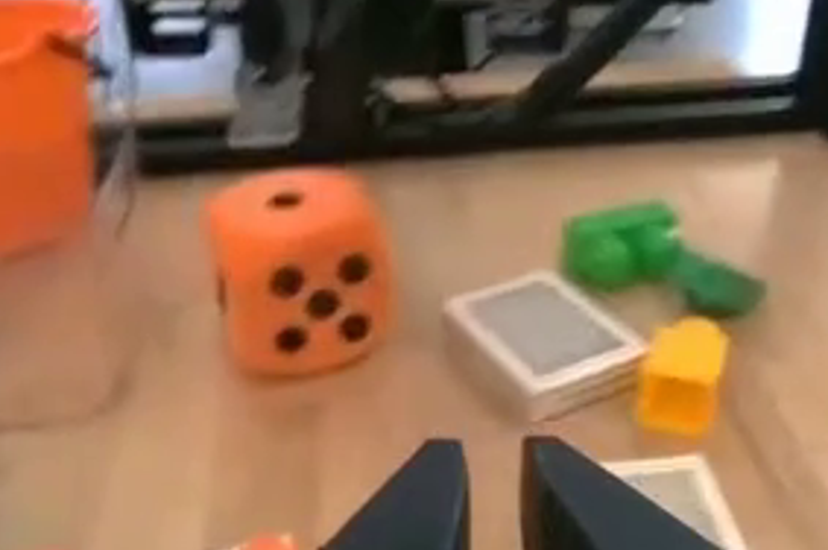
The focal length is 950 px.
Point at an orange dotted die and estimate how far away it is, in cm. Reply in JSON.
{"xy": [296, 232], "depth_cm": 44.3}
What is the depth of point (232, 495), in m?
0.409
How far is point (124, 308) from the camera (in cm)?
54.4
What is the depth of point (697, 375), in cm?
41.4
